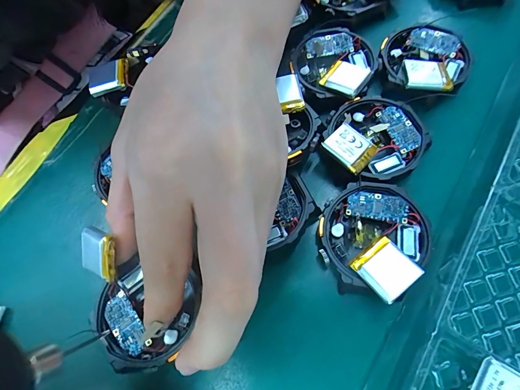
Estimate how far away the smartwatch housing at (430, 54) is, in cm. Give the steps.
Edges: (380, 57), (471, 57)
Actual size ≈ 5.2 cm
Size in pixels = 471 − 380 = 91 px
Focal length ≈ 310 px
Distance = focal length × actual size / size in pixels = 310 × 5.2 / 91 = 17.7 cm
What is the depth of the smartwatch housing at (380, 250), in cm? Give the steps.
Edges: (388, 183), (388, 304)
Actual size ≈ 5.6 cm
Size in pixels = 304 − 183 = 121 px
Distance = focal length × actual size / size in pixels = 310 × 5.6 / 121 = 14.3 cm
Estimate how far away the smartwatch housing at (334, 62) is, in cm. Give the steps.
Edges: (292, 62), (377, 62)
Actual size ≈ 5.0 cm
Size in pixels = 377 − 292 = 85 px
Distance = focal length × actual size / size in pixels = 310 × 5.0 / 85 = 18.2 cm
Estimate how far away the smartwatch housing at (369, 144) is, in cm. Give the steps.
Edges: (321, 142), (431, 142)
Actual size ≈ 5.8 cm
Size in pixels = 431 − 321 = 110 px
Distance = focal length × actual size / size in pixels = 310 × 5.8 / 110 = 16.3 cm
